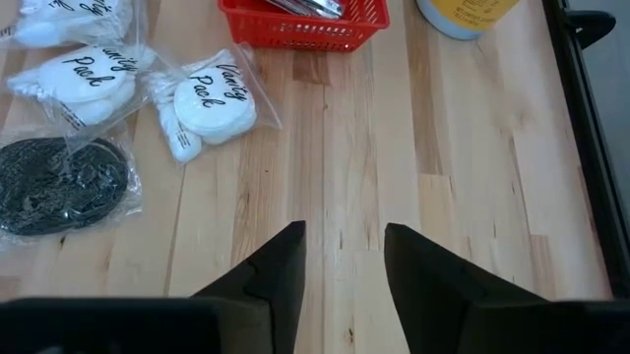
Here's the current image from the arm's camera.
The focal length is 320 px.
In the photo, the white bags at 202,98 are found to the left of the gripper.
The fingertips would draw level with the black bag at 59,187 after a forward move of twelve centimetres.
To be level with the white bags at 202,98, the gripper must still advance seventeen centimetres.
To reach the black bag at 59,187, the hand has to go left.
